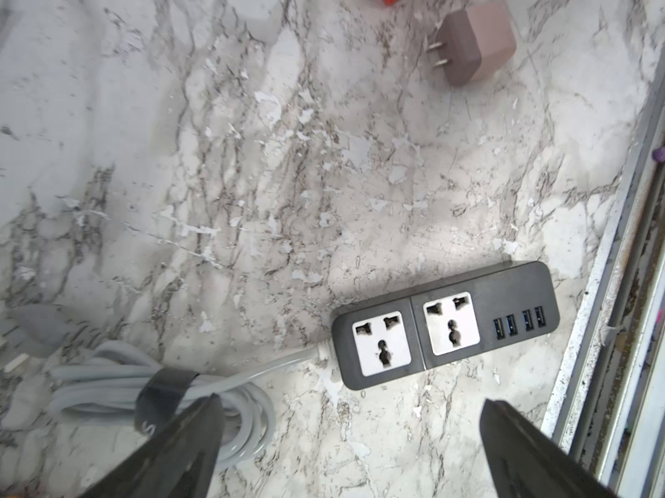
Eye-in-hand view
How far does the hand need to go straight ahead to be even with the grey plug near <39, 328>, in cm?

8.9 centimetres

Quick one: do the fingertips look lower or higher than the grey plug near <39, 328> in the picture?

lower

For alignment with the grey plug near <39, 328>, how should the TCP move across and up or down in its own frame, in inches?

left by 8.5 inches, then down by 1.7 inches

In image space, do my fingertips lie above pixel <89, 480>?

yes

